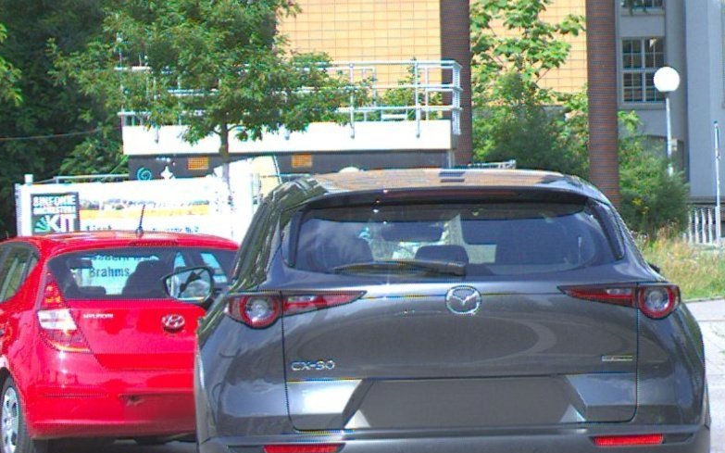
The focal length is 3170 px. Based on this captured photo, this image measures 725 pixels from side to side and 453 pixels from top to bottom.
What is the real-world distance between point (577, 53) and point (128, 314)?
4227 cm

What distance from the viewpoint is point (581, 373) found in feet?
33.8

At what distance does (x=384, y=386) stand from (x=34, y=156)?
4331 cm

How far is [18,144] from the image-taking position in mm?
53363

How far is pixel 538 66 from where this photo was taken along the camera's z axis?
202 ft

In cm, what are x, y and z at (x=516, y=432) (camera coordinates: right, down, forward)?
(50, 66, 1027)

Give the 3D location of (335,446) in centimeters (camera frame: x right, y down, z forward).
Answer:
(-9, 71, 1027)

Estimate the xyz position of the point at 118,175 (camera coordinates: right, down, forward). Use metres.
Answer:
(-4.09, -0.85, 53.53)

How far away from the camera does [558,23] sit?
203 ft

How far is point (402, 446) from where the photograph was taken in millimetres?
10272

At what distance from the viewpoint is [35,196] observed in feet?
177

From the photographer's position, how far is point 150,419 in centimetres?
1848

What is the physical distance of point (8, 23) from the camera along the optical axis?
158 feet

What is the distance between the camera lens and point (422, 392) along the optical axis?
10.3 meters
